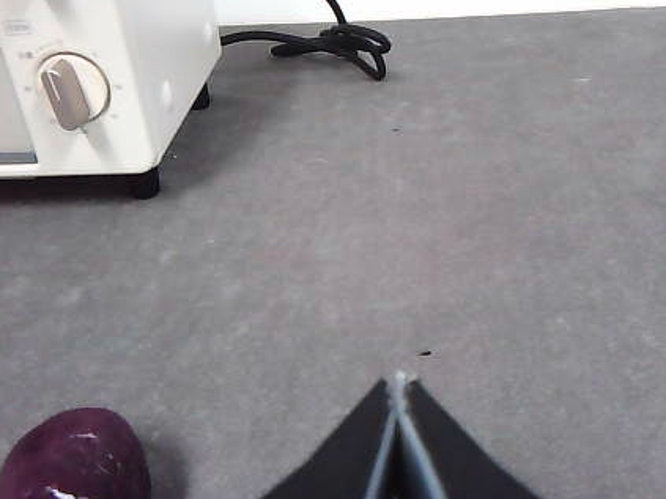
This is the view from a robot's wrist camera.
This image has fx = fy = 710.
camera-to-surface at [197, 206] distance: 44 centimeters
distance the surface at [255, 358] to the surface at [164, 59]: 21 centimeters
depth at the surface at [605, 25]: 70 centimeters
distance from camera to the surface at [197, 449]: 28 centimeters
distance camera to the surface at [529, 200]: 42 centimeters
